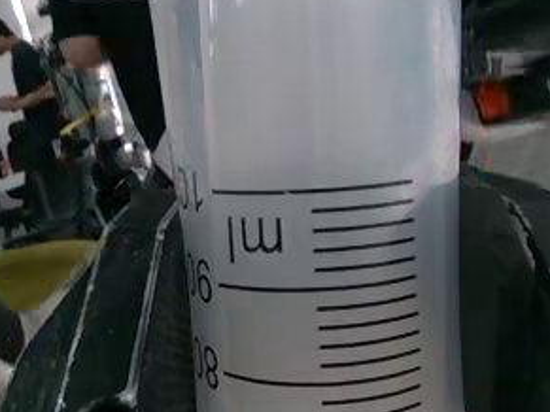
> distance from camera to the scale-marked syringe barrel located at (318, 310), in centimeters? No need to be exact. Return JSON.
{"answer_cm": 8}
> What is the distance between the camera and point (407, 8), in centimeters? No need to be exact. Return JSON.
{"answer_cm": 8}
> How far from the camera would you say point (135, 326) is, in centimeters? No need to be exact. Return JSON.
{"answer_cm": 7}
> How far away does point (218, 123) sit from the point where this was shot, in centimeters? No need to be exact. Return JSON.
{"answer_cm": 8}
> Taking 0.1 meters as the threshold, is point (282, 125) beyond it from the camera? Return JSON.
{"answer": false}
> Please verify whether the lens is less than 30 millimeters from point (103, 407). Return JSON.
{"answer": false}
